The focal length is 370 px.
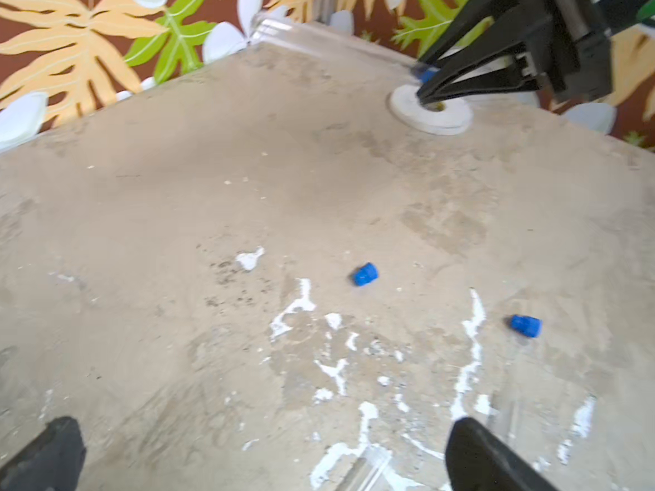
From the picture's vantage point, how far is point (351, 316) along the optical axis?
1.132ft

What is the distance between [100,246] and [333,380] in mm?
247

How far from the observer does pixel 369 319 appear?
0.35m

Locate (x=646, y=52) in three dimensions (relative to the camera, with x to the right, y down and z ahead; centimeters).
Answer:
(44.5, -26.0, 60.7)

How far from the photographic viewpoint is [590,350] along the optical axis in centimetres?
37.6

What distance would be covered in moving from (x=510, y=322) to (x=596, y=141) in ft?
1.29

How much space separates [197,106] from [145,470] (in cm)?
43.4

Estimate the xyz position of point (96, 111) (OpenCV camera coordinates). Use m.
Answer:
(-0.320, -0.174, 0.468)

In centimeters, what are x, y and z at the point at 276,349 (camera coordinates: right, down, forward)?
(-4.4, 8.0, 31.1)

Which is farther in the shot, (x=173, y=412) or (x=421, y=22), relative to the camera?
(x=421, y=22)

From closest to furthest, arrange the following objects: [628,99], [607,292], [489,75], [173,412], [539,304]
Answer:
[173,412] → [489,75] → [539,304] → [607,292] → [628,99]

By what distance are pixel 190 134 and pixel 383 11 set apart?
0.53m

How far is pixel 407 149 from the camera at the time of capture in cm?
52.9

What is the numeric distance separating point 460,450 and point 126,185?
40.6 cm

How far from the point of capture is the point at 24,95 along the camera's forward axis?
0.41 metres

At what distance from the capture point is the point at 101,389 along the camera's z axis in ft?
0.86

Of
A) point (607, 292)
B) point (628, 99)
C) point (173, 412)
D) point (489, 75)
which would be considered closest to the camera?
point (173, 412)

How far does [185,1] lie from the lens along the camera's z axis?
541 mm

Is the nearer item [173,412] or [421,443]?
[173,412]

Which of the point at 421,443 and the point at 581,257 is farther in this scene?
the point at 581,257

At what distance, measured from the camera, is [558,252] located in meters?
0.45

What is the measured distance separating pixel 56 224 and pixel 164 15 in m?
0.36

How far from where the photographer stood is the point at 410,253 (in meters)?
0.41
